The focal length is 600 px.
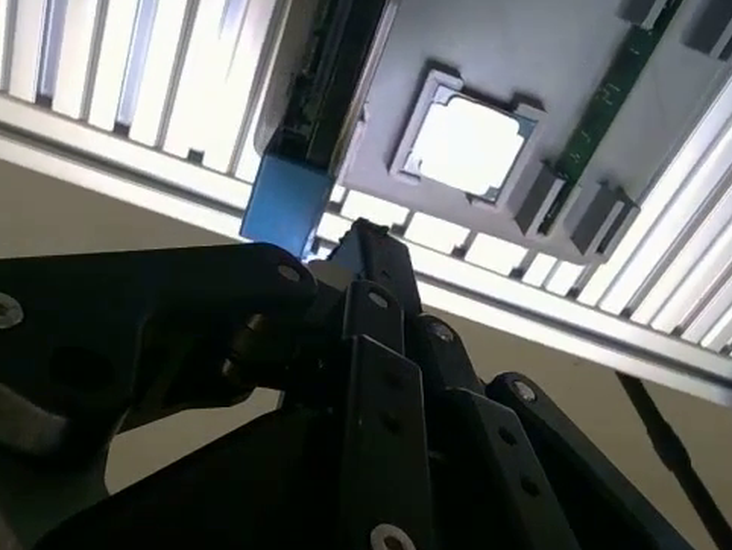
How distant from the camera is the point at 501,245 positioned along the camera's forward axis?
1.166 feet

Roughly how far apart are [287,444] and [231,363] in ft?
0.094

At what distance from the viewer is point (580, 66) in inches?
11.62

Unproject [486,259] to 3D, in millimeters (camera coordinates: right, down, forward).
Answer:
(72, -9, 361)

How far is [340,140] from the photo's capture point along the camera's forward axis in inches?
6.38

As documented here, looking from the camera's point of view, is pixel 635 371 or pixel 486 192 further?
pixel 635 371

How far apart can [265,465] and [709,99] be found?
32.4 cm

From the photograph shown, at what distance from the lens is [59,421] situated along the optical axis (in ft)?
0.211

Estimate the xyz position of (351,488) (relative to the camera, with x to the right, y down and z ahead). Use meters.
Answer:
(-0.002, 0.025, 0.070)

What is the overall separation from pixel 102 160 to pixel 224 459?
0.305m

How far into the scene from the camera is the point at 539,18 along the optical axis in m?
0.284

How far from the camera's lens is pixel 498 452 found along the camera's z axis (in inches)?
3.50

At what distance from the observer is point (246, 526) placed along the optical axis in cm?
6.9

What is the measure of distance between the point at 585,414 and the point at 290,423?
5.324 ft

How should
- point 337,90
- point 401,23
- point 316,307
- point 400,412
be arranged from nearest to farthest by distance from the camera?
point 400,412, point 316,307, point 337,90, point 401,23

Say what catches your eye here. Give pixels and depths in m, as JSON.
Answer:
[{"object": "flat grey moulded fixture plate", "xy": [533, 12], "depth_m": 0.283}]

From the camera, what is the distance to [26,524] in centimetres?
6.2

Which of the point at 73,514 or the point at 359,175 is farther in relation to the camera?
the point at 359,175
